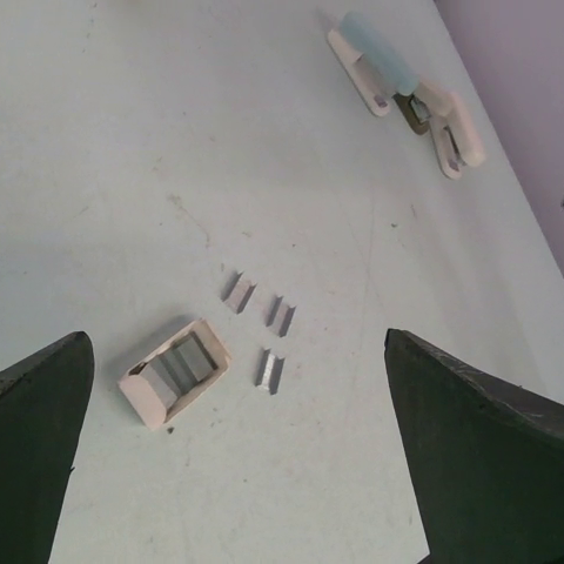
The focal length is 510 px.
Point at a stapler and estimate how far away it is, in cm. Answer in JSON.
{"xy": [388, 82], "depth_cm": 52.6}
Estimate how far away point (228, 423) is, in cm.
28.8
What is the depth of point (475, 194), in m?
0.616
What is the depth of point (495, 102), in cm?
78.5
